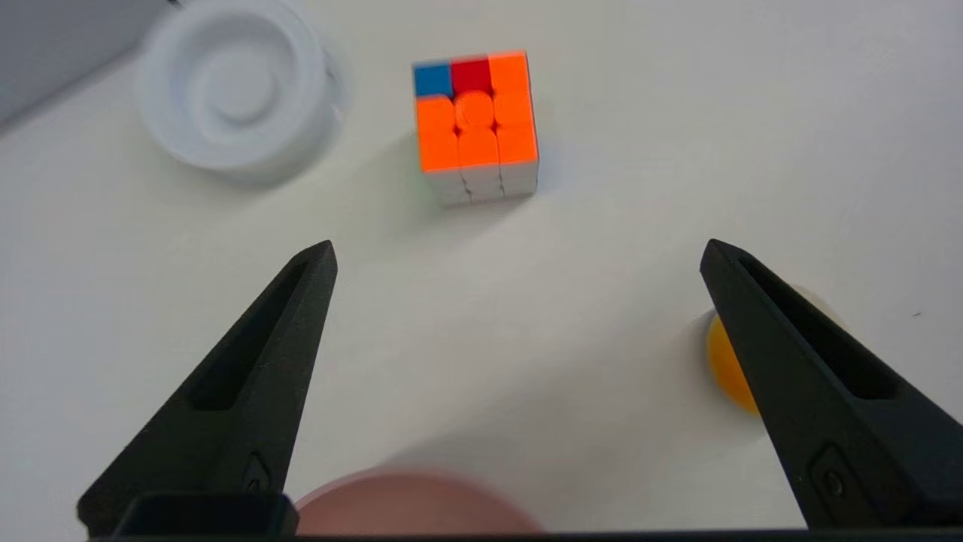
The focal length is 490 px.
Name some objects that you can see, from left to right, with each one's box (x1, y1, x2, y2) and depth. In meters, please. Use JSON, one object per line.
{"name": "white round plastic container", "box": [138, 0, 344, 182], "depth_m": 0.277}
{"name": "pink bowl", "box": [296, 468, 542, 535], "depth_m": 0.216}
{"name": "rubik's cube", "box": [412, 51, 539, 206], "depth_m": 0.230}
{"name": "yellow round object", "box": [706, 314, 759, 416], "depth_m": 0.239}

